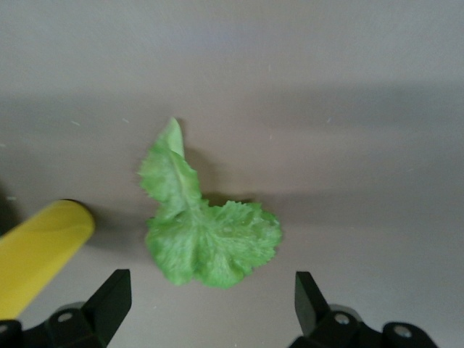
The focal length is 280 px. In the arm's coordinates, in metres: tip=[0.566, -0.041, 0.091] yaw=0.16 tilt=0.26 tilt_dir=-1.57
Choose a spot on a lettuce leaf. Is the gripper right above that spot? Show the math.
Lettuce leaf: at (213, 246)
Spot straight below the gripper: (223, 215)
Offset right in the picture ≈ -0.012 m
Offset up in the picture ≈ -0.042 m
Picture right, in the arm's axes = (cos(yaw), sin(yaw)) = (cos(0.16), sin(0.16)) = (0.987, 0.159)
Picture up, in the arm's axes = (-sin(yaw), cos(yaw)) = (-0.159, 0.987)
Move = offset right × picture right + offset up × picture up = -0.012 × (0.987, 0.159) + (-0.042) × (-0.159, 0.987) = (-0.005, -0.043) m
Goal = tip + move = (0.566, -0.041) + (-0.005, -0.043) = (0.561, -0.084) m
Length of the move = √((-0.005)² + (-0.043)²) = 0.043 m
Lined up (within 0.02 m)? 0.043 ≥ 0.02, so no
